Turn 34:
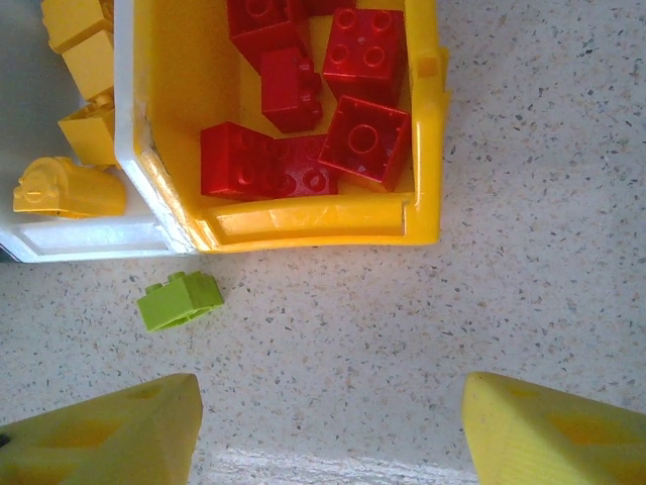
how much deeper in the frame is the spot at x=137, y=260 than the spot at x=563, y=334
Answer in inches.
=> From the viewpoint, the spot at x=137, y=260 is farther than the spot at x=563, y=334 by approximately 2.6 in.
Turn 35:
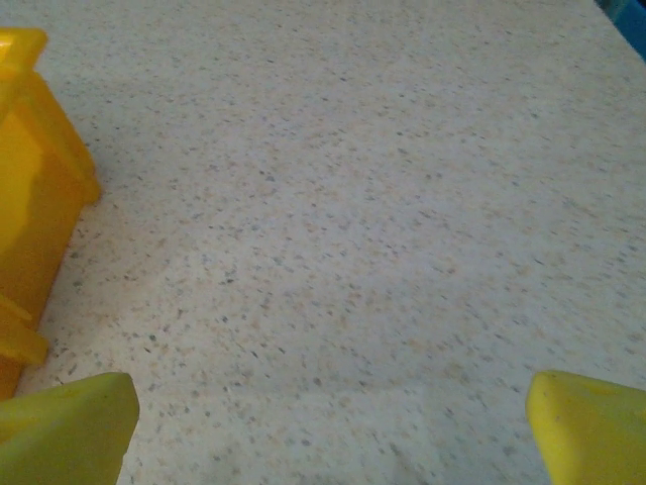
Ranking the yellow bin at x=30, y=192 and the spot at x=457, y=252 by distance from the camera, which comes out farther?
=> For the yellow bin at x=30, y=192 versus the spot at x=457, y=252, the deeper object is the spot at x=457, y=252.
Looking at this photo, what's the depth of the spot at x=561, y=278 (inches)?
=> From where the picture was taken, the spot at x=561, y=278 is about 8.0 in away.
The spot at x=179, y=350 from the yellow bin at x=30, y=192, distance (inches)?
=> The yellow bin at x=30, y=192 lies at a distance from the spot at x=179, y=350 of about 3.7 in.
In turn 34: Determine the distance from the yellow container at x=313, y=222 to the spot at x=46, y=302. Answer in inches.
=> The distance separating the yellow container at x=313, y=222 and the spot at x=46, y=302 is roughly 8.3 in.
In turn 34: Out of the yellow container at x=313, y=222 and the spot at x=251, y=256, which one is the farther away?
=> Comparing the yellow container at x=313, y=222 with the spot at x=251, y=256, the object at greater depth is the spot at x=251, y=256.
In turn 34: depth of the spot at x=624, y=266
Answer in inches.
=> The spot at x=624, y=266 has a depth from the camera of 7.1 in.
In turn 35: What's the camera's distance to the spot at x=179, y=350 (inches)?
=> As far as I can tell, the spot at x=179, y=350 is 7.0 in from the camera.
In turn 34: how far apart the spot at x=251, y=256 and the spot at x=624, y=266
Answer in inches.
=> A straight line from the spot at x=251, y=256 to the spot at x=624, y=266 would be 7.4 in long.
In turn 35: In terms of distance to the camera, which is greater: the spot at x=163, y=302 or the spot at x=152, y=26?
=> Seen from the camera, of the spot at x=163, y=302 and the spot at x=152, y=26 the further one is the spot at x=152, y=26.
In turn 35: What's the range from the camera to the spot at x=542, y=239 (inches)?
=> The camera sees the spot at x=542, y=239 at a depth of 8.5 in.
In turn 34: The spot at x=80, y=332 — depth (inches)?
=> In camera coordinates, the spot at x=80, y=332 has a depth of 10.2 in.
